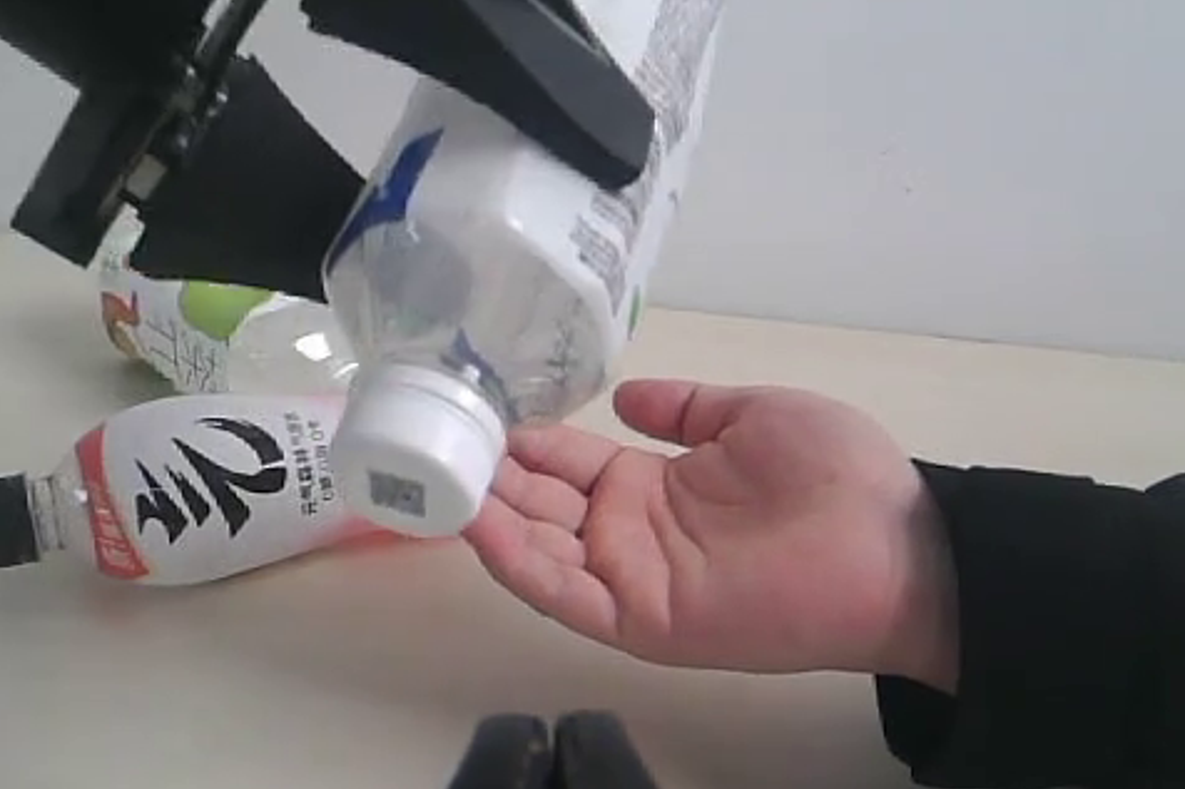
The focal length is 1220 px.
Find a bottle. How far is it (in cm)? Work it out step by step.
Position in the image: (484, 267)
Endpoints: (382, 158), (658, 250)
Span in pixels = √((658 − 382)² + (250 − 158)²) = 291 px
Actual span ≈ 5.7 cm
Depth = focal length × actual span / span in pixels = 1220 × 5.7 / 291 = 23.9 cm
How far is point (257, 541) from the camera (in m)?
0.431
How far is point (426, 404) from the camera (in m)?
0.220
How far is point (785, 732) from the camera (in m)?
0.404
